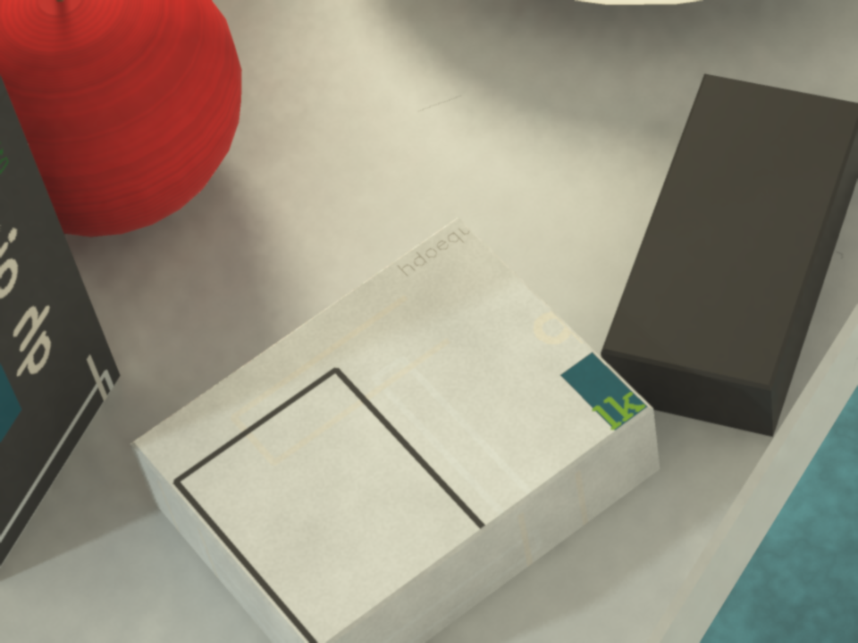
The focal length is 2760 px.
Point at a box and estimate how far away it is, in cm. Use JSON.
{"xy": [736, 254], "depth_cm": 62.0}
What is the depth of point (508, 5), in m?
0.697
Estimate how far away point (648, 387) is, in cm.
61.5
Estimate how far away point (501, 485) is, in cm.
58.6
